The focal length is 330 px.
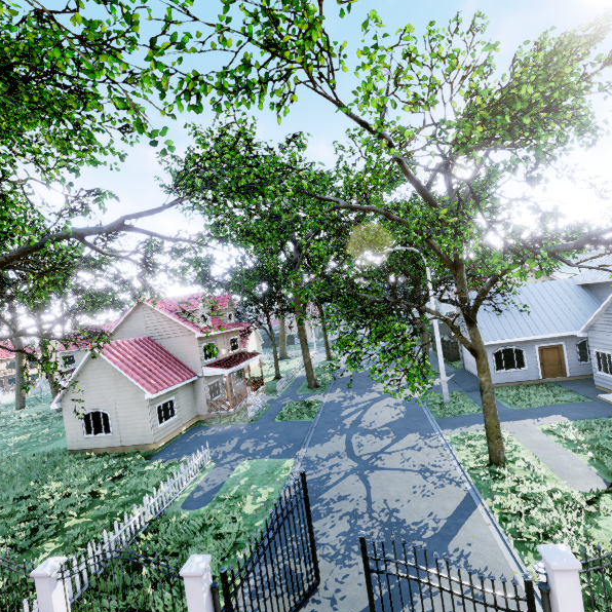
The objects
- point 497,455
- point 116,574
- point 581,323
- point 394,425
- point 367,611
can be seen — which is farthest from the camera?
point 581,323

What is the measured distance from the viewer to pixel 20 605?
9067 mm

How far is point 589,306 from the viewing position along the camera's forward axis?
21.5 metres

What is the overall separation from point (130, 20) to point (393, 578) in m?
12.8

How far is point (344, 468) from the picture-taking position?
46.4ft

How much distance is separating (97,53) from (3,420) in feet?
136

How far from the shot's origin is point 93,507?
44.9 feet

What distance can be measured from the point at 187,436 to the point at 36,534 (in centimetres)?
912

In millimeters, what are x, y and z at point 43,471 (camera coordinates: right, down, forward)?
(-14207, 8997, 17685)

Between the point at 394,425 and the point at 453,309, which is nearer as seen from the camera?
the point at 394,425

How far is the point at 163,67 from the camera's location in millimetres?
5051

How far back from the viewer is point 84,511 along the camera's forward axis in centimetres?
1344

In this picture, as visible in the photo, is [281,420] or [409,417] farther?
[281,420]

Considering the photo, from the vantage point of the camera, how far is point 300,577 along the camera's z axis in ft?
28.2

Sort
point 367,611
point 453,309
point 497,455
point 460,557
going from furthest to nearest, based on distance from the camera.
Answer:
point 453,309, point 497,455, point 460,557, point 367,611

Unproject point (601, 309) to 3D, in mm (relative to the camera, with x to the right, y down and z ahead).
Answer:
(15461, 211, 17130)

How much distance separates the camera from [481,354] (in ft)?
40.9

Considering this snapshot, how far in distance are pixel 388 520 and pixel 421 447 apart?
18.0ft

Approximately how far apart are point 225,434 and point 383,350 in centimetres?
1356

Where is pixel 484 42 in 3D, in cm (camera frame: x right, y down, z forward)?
(548, -809, 1024)

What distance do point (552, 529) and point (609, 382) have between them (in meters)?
13.0

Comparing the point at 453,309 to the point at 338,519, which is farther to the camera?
the point at 453,309

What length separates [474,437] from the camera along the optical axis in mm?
15093
